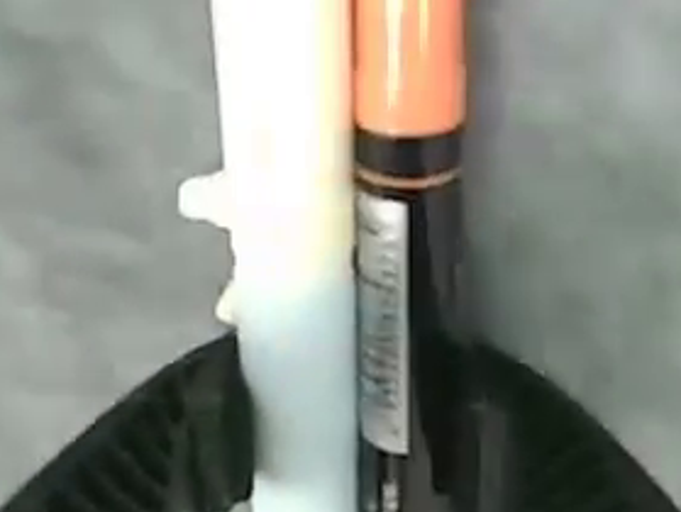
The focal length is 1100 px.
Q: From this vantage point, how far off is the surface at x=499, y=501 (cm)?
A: 11.8 cm
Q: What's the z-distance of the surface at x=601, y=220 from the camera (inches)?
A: 5.2 in
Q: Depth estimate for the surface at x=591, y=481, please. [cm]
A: 10.5 cm
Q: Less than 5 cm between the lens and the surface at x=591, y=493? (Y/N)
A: N
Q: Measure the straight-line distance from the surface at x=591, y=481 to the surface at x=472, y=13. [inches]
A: 2.1 in
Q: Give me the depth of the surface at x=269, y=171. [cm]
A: 11.4 cm
